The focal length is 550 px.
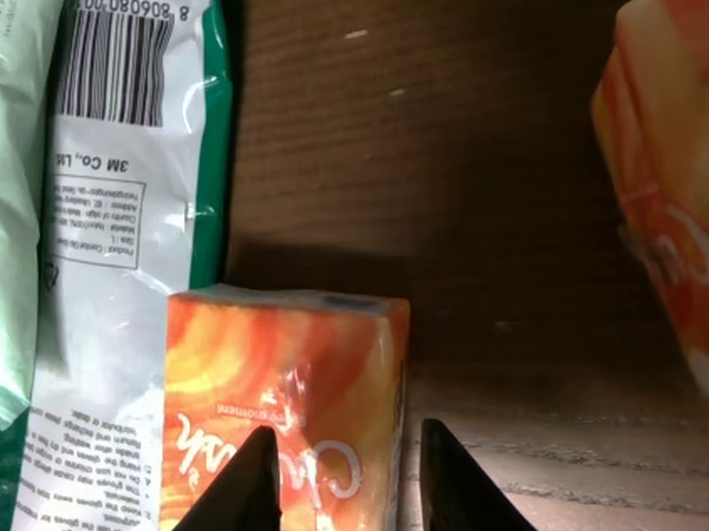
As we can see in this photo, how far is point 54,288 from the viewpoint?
0.145 m

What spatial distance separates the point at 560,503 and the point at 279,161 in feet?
0.341

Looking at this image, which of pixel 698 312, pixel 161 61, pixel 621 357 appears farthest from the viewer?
pixel 161 61

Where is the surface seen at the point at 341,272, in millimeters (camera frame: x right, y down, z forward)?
(-3, 2, 134)

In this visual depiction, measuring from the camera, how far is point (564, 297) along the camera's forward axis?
4.68 inches

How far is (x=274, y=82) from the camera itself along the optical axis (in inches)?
5.44

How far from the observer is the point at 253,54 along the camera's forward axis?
140 millimetres

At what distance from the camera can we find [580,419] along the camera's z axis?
0.119 metres

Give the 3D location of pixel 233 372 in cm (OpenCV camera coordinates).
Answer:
(-2.5, 2.2, 11.1)

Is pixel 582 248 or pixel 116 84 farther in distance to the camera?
pixel 116 84

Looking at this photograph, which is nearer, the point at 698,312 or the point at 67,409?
the point at 698,312

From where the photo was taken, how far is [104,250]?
139mm

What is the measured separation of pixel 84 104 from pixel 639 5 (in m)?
0.128

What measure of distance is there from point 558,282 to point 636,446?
0.125ft

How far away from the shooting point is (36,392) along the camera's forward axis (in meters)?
0.154

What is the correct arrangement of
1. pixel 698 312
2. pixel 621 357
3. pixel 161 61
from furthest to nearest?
pixel 161 61, pixel 621 357, pixel 698 312

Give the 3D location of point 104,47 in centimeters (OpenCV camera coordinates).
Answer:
(-6.4, -5.6, 13.7)

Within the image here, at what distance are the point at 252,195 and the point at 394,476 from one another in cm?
7.7

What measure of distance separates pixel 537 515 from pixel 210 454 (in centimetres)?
7.4

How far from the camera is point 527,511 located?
0.123 metres

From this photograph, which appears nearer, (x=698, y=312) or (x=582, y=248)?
(x=698, y=312)

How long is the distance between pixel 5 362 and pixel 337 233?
0.089 m

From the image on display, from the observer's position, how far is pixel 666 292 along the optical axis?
0.097m
